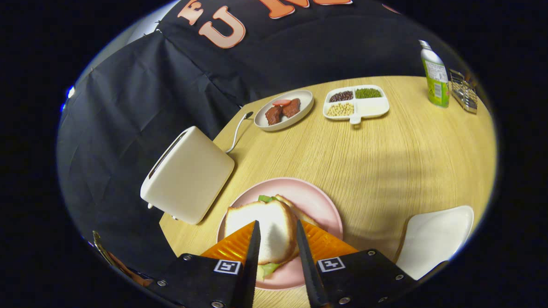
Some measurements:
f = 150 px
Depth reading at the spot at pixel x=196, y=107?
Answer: 35.4 inches
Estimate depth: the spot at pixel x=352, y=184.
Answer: 7.7 inches
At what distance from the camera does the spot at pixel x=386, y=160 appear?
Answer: 7.3 inches
